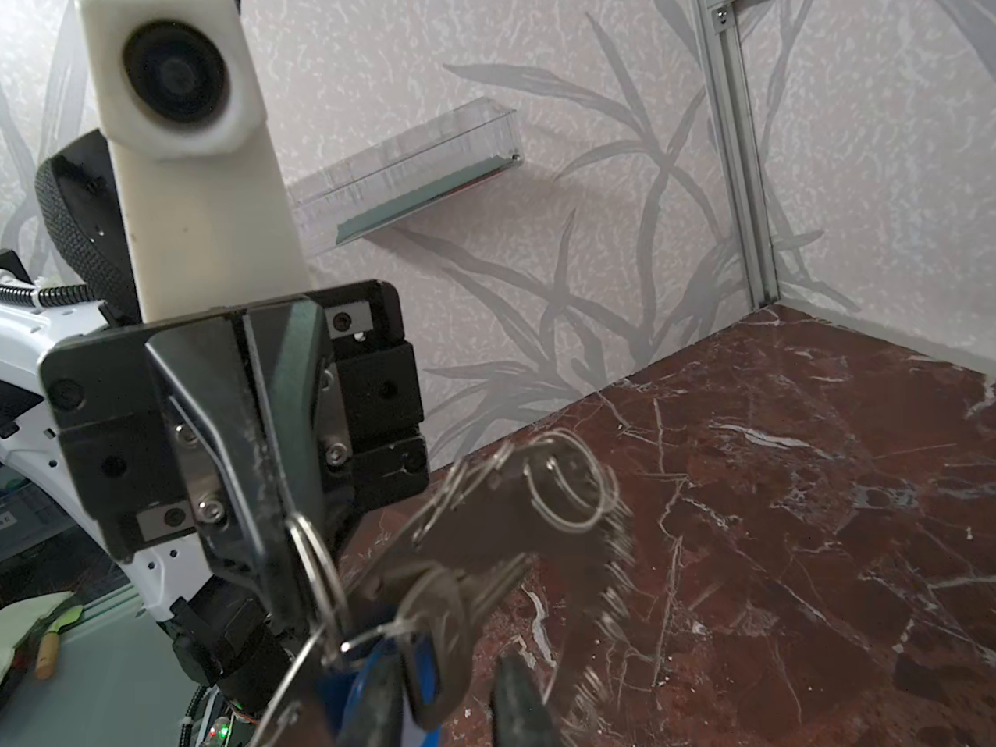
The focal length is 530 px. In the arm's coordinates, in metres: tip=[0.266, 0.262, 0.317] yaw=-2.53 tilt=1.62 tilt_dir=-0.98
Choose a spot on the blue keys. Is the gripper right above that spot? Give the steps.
Blue keys: at (415, 670)
Spot straight below the gripper: (444, 696)
Error right in the image ≈ -0.002 m
Error up in the image ≈ -0.001 m
Image right, in the arm's axes = (cos(yaw), sin(yaw)) = (cos(-2.53), sin(-2.53)) = (-0.819, -0.574)
Image up, in the arm's axes = (-sin(yaw), cos(yaw)) = (0.574, -0.819)
Move = error right × image right + error up × image up = -0.002 × (-0.819, -0.574) + (-0.001) × (0.574, -0.819) = (0.001, 0.002) m
New position = tip + move = (0.266, 0.262) + (0.001, 0.002) = (0.267, 0.264) m
Length of the move = √(0.001² + 0.002²) = 0.002 m
Lined up (within 0.02 m)? 0.002 < 0.02, so yes
